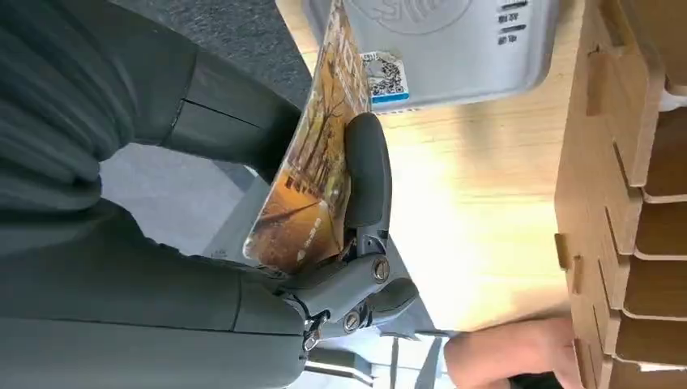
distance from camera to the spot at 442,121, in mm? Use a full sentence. The distance between the lens and the spot at 442,121 is 199 mm.
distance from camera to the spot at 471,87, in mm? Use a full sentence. The distance between the lens and the spot at 471,87 is 141 mm.
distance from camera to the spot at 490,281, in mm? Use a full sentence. The distance between the lens and the spot at 490,281 is 351 mm.
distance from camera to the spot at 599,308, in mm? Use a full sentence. The distance between the lens and the spot at 599,308 is 139 mm.
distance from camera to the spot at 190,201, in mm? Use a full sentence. The distance between the lens and the spot at 190,201 is 1972 mm.
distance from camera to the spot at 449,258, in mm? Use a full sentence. The distance between the lens and the spot at 449,258 is 328 mm.
